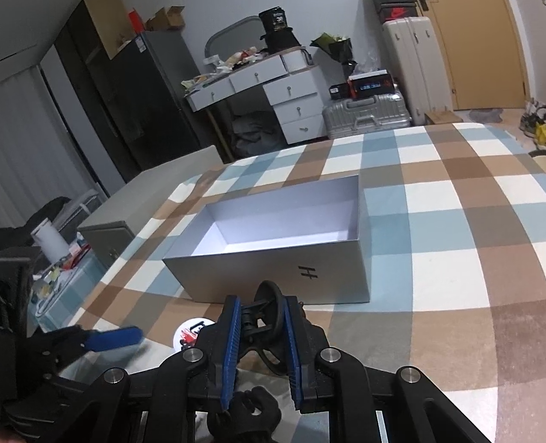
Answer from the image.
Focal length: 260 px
Which of point (x=119, y=166) and point (x=164, y=48) is at the front, depth-wise? Tell me briefly.
Answer:
Point (x=164, y=48), by the look of it.
what depth is point (x=338, y=366) at
Answer in metres. Tell me briefly.
Answer:
It's about 0.068 meters away.
Determine whether point (x=375, y=112) or point (x=42, y=248) is closer to the camera. Tell me briefly.
Answer:
That's point (x=42, y=248).
Can you estimate how far point (x=42, y=248) is from point (x=386, y=244)? Answer in metres. Tell me briefly.
Answer:
1.408 meters
Is point (x=296, y=270) in excess of 0.27 meters from the lens? (yes/no)
Answer:
no
How far is point (x=386, y=244) from me, looking through this camera? Answer in metres. Tell me briefly.
Answer:
About 0.235 meters from the camera.
If you stretched a string from point (x=338, y=366) straight to point (x=119, y=166), how long would it be? Answer in metres. Tell me briefly.
Answer:
I'd say 3.133 meters.
Could you tell me how far apart point (x=375, y=112) and point (x=296, y=270) really are? Answer in metres. Tell me briefly.
Answer:
1.328 meters or so.
